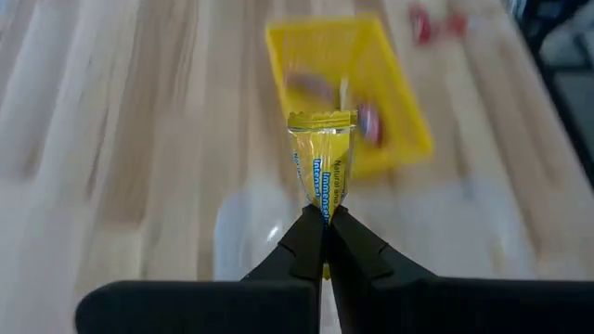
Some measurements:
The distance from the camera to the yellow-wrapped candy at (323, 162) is 9.9 cm.
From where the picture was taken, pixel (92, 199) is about 24.8 cm away.
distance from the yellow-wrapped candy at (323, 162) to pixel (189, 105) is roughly 23.4 cm
